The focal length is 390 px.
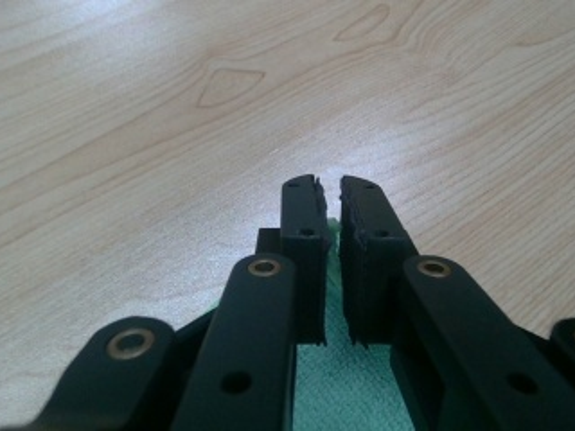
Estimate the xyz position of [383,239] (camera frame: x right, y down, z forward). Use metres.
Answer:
(0.020, 0.005, 0.081)

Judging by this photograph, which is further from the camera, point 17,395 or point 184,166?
point 184,166

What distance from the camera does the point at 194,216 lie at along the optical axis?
0.133m

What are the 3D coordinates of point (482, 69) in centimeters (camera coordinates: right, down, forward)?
(8.8, -6.6, 17.2)

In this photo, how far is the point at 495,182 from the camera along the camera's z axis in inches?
5.93

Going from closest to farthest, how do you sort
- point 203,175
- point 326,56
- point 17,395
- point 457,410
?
point 457,410 < point 17,395 < point 203,175 < point 326,56

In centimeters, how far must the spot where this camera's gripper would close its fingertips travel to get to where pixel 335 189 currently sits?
3.4

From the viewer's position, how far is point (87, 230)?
0.417ft

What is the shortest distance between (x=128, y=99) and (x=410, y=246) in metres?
0.118

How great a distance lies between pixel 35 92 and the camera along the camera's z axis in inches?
5.65

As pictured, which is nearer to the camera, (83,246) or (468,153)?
(83,246)

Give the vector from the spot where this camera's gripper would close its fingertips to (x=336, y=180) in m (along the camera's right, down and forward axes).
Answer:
(0.004, -0.019, 0.031)

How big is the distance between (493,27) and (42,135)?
201mm

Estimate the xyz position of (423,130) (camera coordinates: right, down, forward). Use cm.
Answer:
(5.5, -3.5, 15.6)

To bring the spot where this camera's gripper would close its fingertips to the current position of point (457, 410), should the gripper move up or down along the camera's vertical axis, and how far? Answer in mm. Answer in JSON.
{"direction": "down", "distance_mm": 21}

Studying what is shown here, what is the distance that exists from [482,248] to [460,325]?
0.300 ft

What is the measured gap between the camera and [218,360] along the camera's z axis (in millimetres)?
55

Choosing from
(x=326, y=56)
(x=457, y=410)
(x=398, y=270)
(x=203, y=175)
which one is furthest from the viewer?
(x=326, y=56)

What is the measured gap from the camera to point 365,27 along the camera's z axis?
0.569 ft

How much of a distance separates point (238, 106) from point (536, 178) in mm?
123

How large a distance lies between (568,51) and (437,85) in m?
0.078

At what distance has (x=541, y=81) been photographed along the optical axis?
0.174 meters

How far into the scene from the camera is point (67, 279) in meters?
0.121

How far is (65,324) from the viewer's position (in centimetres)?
11.6

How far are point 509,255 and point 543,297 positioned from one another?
1.8 cm

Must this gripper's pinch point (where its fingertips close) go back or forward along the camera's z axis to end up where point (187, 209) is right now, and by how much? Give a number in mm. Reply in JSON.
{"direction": "forward", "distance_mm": 21}
